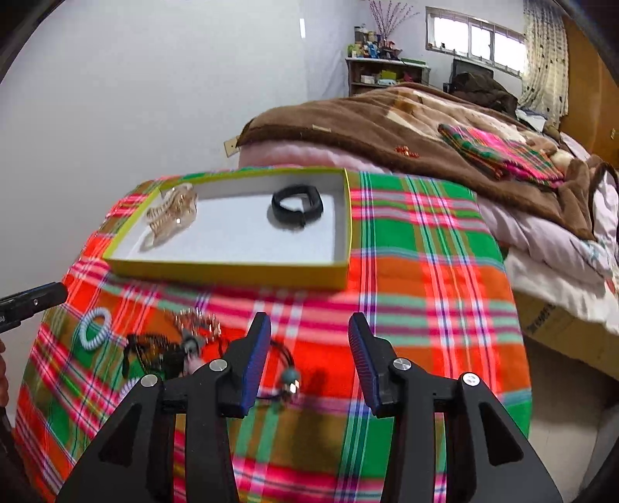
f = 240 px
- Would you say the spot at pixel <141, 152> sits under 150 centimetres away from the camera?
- yes
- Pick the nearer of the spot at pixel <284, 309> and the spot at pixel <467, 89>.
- the spot at pixel <284, 309>
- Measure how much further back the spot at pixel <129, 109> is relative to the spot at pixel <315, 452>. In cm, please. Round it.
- 47 centimetres
